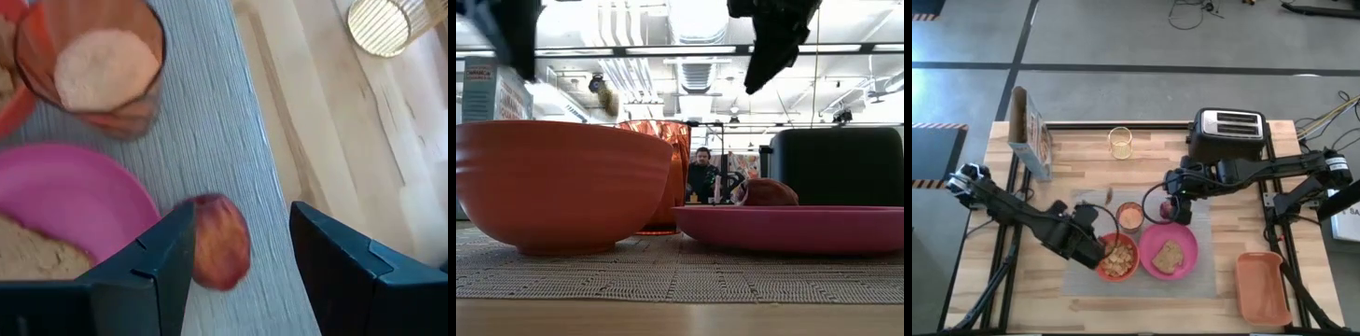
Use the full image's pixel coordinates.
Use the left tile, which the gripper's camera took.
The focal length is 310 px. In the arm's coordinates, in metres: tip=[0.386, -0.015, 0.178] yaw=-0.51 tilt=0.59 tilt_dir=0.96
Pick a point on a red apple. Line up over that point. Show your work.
Red apple: at (222, 240)
Going straight down, the gripper lands at: (224, 231)
Gap right in the image ≈ -0.001 m
Gap up in the image ≈ -0.006 m
Image right, in the arm's axes = (cos(yaw), sin(yaw)) = (cos(-0.51), sin(-0.51)) = (0.873, -0.488)
Image up, in the arm's axes = (-sin(yaw), cos(yaw)) = (0.488, 0.873)
Move = gap right * image right + gap up * image up = -0.001 * (0.873, -0.488) + (-0.006) * (0.488, 0.873) = (-0.004, -0.005) m
Goal = tip + move = (0.386, -0.015) + (-0.004, -0.005) = (0.382, -0.020) m
Distance to move = sqrt((-0.004)^2 + (-0.005)^2) = 0.006 m
Lined up before the move (within 0.02 m)? 0.006 < 0.02, so yes
